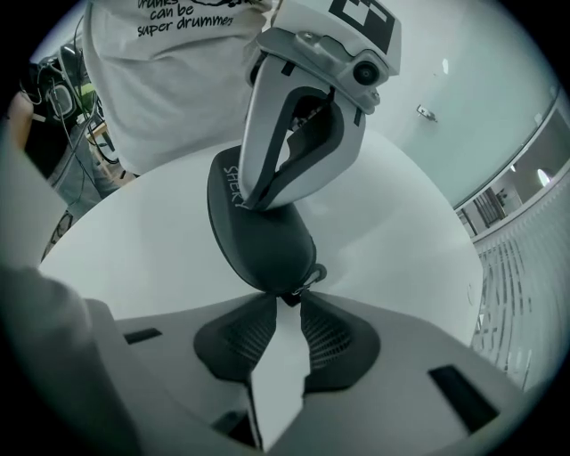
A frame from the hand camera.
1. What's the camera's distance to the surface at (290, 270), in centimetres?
9.2 cm.
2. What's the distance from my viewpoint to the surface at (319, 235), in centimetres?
16.1 cm.
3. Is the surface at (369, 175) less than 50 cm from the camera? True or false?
True.
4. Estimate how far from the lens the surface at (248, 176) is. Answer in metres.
0.072 m.
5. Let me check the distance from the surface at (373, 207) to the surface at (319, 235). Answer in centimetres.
11.5 cm.
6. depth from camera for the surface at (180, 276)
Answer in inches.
4.8 in.
